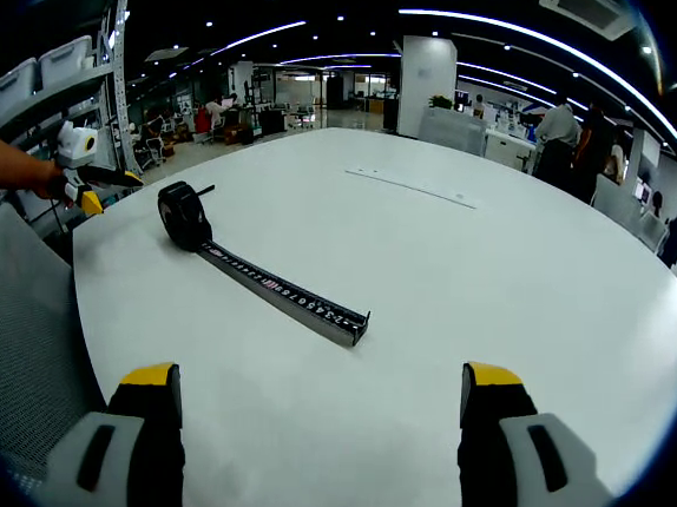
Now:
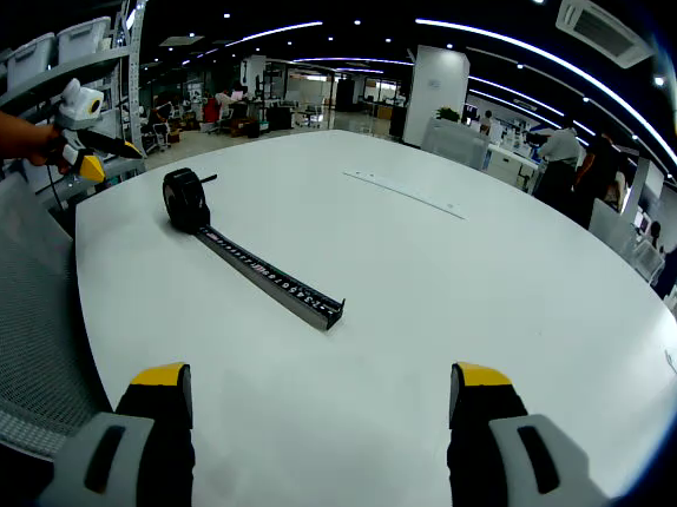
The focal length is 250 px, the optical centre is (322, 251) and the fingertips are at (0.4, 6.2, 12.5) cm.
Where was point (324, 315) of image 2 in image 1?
[349, 330]
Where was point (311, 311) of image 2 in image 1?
[335, 328]
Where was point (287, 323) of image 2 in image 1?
[306, 341]
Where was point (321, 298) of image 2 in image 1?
[343, 313]
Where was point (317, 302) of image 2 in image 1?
[340, 317]
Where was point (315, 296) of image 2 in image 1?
[336, 310]
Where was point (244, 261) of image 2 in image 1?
[254, 277]
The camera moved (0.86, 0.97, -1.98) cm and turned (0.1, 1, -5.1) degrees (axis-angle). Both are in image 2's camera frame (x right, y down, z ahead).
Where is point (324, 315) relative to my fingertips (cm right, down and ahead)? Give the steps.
Match in image 1: (349, 330)
Lens distortion: too large to triangulate
Estimated depth ≈ 21.3 cm
Right of the camera ≈ 0.2 cm
Down from the camera ≈ 5.6 cm
From the fingertips = (right, down, depth) - fingertips = (0.2, 5.6, 21.3) - (0.4, 6.2, 12.5) = (-0.2, -0.6, 8.8) cm
Would closing now pinch that exact spot? no
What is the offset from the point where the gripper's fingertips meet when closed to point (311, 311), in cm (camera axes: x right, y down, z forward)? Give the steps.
Match in image 1: (335, 328)
Lens distortion: small
Corrected for the turn = (335, 328) rotated by (-0.1, -1, 5.1) degrees = (324, 329)
Parallax in y = 329 - 311 = 18 px
Pixels from centre = 329 - 251 = 78 px
Depth = (focal length · move down - pixels from centre · move ahead) / parallax = (250 · 0.97 - 78 · (-1.98)) / 18 = (242.5 - (-154.44)) / 18 = 396.94 / 18 = 22.1 cm
Right of the camera ≈ -1.0 cm
Down from the camera ≈ 5.5 cm
From the fingertips = (right, down, depth) - fingertips = (-1.0, 5.5, 22.1) - (0.4, 6.2, 12.5) = (-1.4, -0.7, 9.6) cm
Would closing now pinch that exact spot? no
